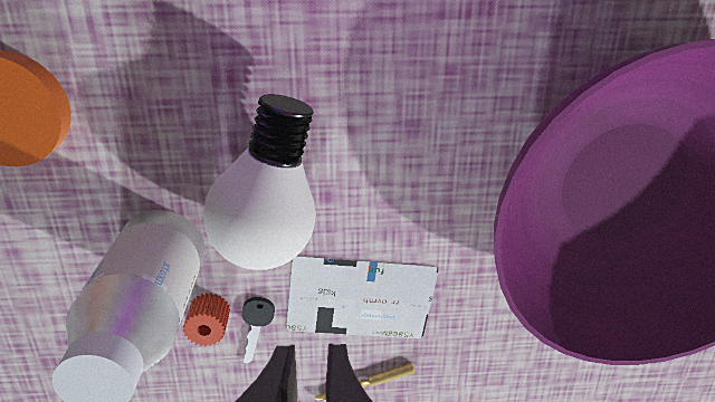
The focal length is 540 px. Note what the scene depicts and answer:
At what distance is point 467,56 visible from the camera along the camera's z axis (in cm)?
26.6

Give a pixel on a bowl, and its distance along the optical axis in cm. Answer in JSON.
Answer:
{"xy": [618, 213], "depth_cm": 30.6}

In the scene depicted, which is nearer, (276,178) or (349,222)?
(276,178)

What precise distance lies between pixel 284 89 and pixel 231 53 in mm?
30

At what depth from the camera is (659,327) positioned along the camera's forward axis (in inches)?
11.97

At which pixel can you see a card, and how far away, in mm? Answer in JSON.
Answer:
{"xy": [360, 297], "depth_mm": 324}

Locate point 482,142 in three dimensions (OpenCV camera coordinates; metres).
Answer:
(0.066, -0.031, 0.286)

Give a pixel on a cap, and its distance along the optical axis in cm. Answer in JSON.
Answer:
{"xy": [29, 111], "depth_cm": 25.1}

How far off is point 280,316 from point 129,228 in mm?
104

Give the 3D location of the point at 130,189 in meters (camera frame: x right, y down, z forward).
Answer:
(-0.120, -0.006, 0.285)

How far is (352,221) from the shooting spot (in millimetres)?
302

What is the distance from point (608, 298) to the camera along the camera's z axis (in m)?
0.313

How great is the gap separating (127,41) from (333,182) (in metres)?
0.121

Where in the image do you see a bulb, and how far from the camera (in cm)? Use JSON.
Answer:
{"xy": [265, 191], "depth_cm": 24.1}

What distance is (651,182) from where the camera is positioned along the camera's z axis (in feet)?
0.981

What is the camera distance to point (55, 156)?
0.902 ft

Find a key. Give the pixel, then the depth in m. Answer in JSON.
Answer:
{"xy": [256, 321], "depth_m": 0.324}

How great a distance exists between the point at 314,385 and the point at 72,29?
249mm

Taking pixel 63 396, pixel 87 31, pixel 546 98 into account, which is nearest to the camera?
pixel 63 396

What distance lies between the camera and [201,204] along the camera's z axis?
11.49 inches

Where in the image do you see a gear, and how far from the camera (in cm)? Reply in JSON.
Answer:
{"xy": [207, 319], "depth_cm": 30.1}

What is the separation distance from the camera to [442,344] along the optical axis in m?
0.346

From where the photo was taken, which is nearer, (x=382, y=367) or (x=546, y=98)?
(x=546, y=98)
